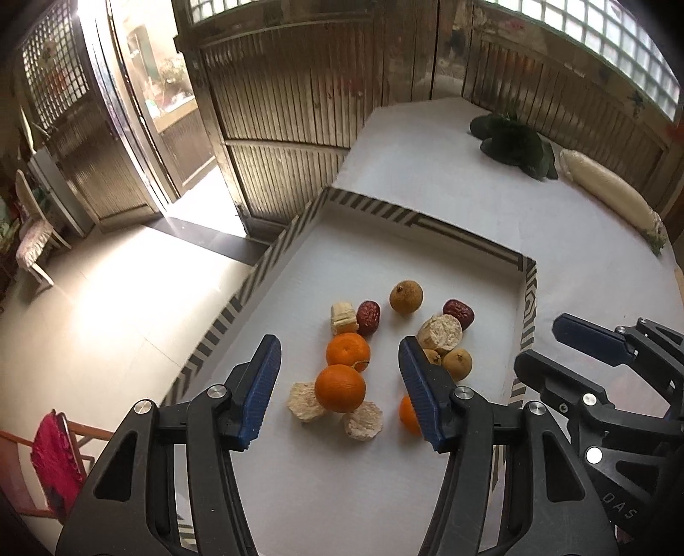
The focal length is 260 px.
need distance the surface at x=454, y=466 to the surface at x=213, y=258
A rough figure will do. around 144 cm
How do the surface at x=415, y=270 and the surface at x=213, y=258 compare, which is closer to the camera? the surface at x=415, y=270
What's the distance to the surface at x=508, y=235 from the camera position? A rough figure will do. around 26 cm
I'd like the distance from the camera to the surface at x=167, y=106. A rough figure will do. around 118 cm
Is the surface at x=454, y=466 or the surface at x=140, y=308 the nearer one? the surface at x=454, y=466
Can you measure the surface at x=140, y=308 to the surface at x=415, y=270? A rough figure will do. around 147 cm
